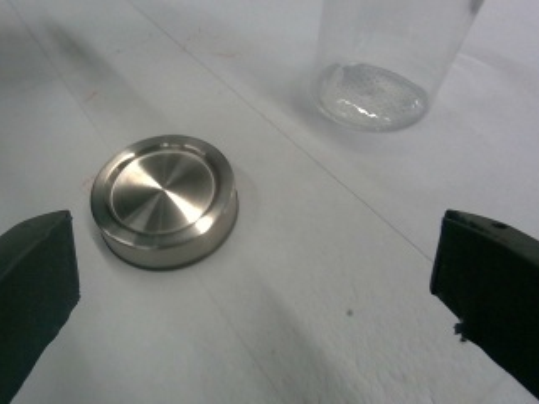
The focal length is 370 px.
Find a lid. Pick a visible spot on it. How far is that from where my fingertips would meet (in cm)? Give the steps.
Where the fingertips would meet: at (249, 223), depth ≈ 11.2 cm
Lid: at (164, 197), depth ≈ 17.8 cm
Ahead = object depth − fingertip depth = 17.8 − 11.2 = 6.6 cm
Right of the fingertips ≈ -3.6 cm
Down from the fingertips ≈ -0.8 cm
Distance = √(ahead² + right² + down²) = √(6.6² + (-3.6)² + (-0.8)²) = 7.6 cm
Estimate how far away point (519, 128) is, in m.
0.215
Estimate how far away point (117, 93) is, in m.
0.259
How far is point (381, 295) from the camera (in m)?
0.161
